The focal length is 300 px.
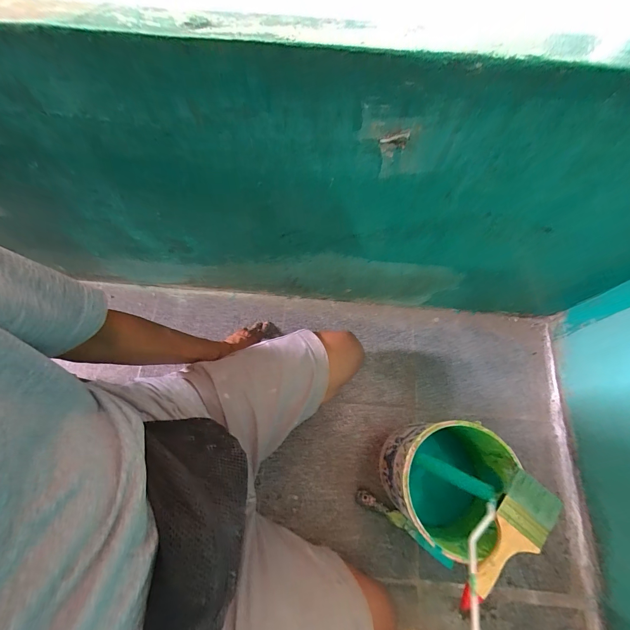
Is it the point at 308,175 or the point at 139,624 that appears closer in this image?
the point at 139,624

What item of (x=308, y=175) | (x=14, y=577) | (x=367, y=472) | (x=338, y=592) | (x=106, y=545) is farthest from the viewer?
(x=367, y=472)

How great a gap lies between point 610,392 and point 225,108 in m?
0.769

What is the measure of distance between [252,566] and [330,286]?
49.7cm

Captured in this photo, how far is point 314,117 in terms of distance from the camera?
12.57 inches

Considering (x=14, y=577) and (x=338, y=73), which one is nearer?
(x=14, y=577)

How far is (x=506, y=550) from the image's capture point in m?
0.399

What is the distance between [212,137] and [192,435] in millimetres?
351

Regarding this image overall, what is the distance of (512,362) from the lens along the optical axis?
0.700 metres

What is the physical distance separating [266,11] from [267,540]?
2.083 ft

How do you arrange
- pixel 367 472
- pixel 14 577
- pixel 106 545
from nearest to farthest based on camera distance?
pixel 14 577 < pixel 106 545 < pixel 367 472

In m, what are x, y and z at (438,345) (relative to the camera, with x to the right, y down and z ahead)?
(0.289, 0.071, 0.708)

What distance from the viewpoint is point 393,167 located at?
0.354 meters

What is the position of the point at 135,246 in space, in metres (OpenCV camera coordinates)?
(-0.341, -0.130, 0.572)

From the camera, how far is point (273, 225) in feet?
1.582

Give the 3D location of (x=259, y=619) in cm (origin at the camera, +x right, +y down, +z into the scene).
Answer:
(-6.9, 37.9, 37.5)

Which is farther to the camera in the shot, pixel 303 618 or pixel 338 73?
pixel 303 618

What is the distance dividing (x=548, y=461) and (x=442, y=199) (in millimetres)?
599

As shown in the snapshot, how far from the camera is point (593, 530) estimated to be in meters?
0.560

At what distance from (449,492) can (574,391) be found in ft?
1.143

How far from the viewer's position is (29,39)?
25.4 cm

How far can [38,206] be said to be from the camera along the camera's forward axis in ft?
1.575

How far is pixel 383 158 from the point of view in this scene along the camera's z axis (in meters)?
0.345
